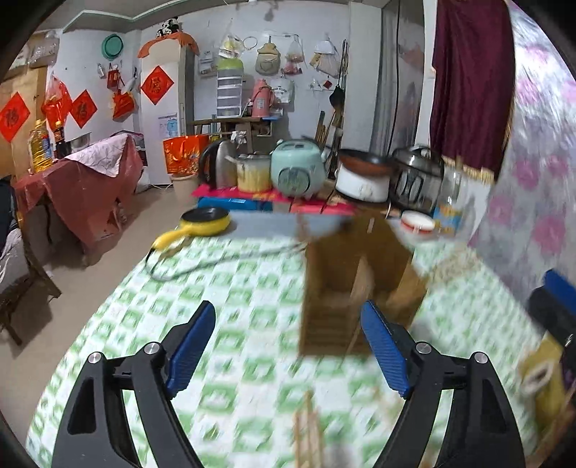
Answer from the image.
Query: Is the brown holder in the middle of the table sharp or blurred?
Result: Somewhat blurred
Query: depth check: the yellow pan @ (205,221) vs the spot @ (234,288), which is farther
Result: The yellow pan
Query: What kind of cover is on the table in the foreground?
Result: A white tablecloth with a green pattern
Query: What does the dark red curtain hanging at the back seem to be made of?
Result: It seems to be made of fabric.
